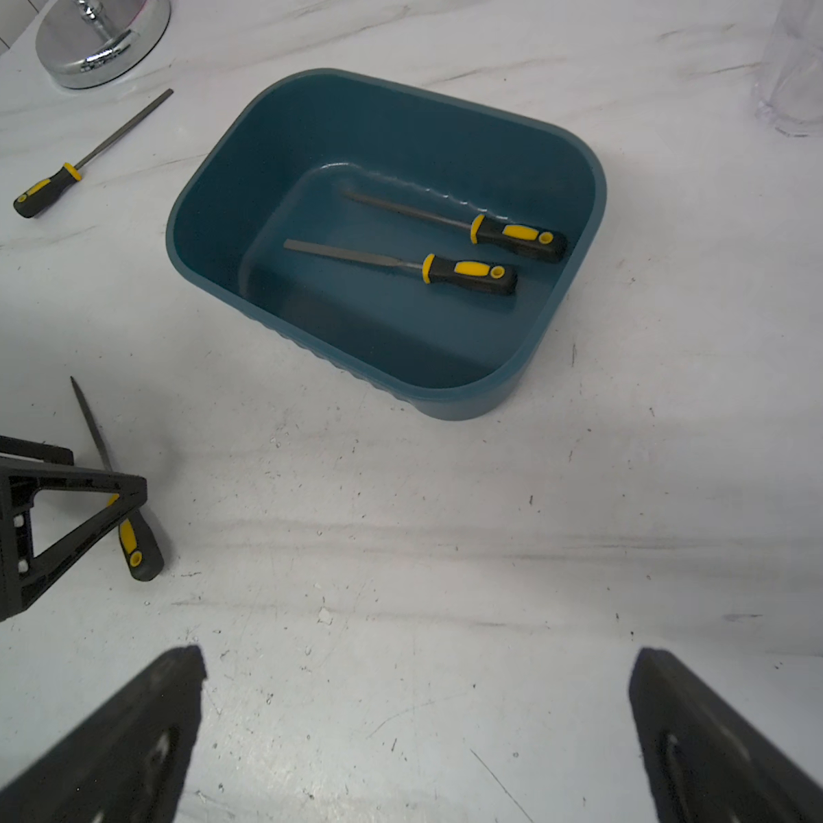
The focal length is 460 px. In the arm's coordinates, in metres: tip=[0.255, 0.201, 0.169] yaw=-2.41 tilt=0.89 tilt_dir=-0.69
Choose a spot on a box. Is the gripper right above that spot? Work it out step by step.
Box: at (217, 193)
Going straight down, the gripper lands at: (479, 646)
Gap right in the picture ≈ -0.159 m
Gap up in the picture ≈ 0.257 m
Picture right, in the arm's axes = (cos(yaw), sin(yaw)) = (cos(-2.41), sin(-2.41)) = (-0.744, -0.668)
Picture up, in the arm's axes = (-sin(yaw), cos(yaw)) = (0.668, -0.744)
Move = gap right × picture right + gap up × picture up = -0.159 × (-0.744, -0.668) + 0.257 × (0.668, -0.744) = (0.290, -0.085) m
New position = tip + move = (0.255, 0.201) + (0.290, -0.085) = (0.545, 0.116) m
Length of the move = √(0.290² + (-0.085)²) = 0.302 m
Lined up (within 0.02 m)? 0.302 ≥ 0.02, so no
